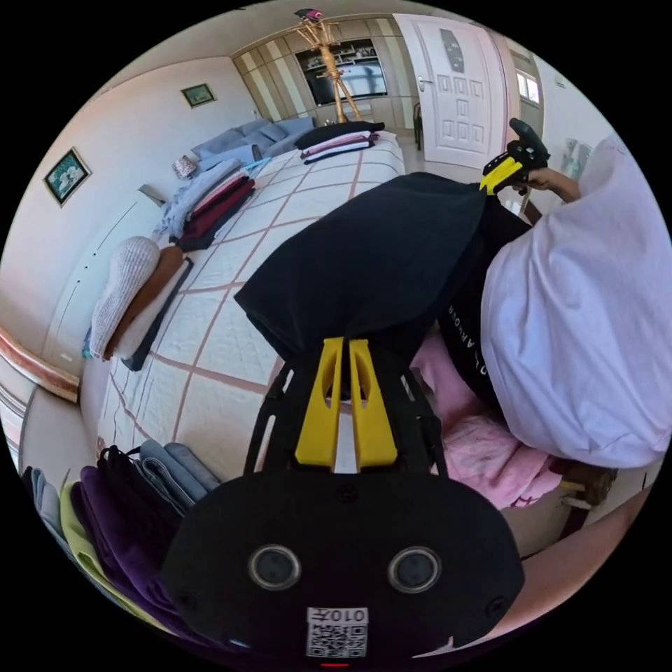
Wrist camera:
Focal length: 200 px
Order the point at (446, 383) and the point at (324, 477) by distance to the camera: which is closest?
Answer:
point at (324, 477)
What's the distance to the point at (327, 414) from the camera position? Report lengths in centimeters. Leave out the unit.
Answer:
7.7
Can you tell how far the point at (197, 277) is from the camera? Report lengths in centimeters. Leave out the unit.
Answer:
43.9
Does the point at (254, 490) appear closer to the camera than the point at (183, 332) in this picture? (Y/N)
Answer:
Y
What's the distance to the point at (237, 238) from the camera position? Report lengths in centimeters. Leave out the unit.
Answer:
46.0
how far is it the point at (327, 414) to the point at (324, 477)
Report lengths in centimeters. Leave out the unit.
Answer:
2.8
How far apart, point to point, are the point at (446, 383) and the point at (237, 238)? Report lengths in centimeters. Leave out the unit.
Answer:
64.5
